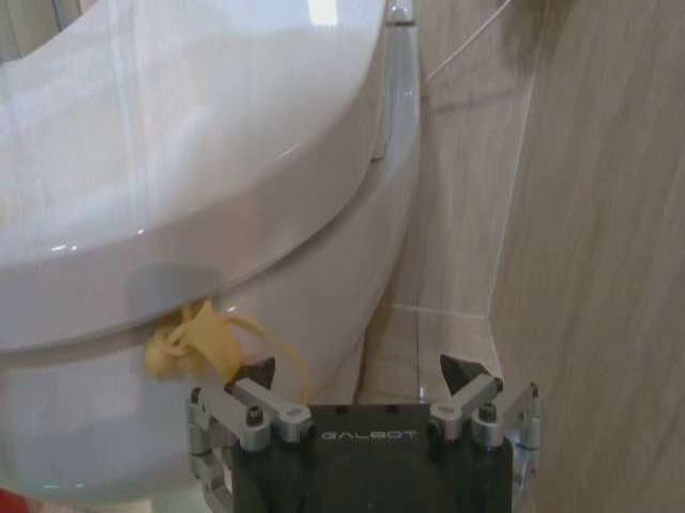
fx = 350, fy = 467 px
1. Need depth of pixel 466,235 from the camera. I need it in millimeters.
741
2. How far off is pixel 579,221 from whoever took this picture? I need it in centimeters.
45.3
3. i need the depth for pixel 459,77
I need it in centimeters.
66.1
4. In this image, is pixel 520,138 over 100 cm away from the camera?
no
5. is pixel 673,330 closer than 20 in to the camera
yes
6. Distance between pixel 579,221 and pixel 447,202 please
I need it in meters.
0.298
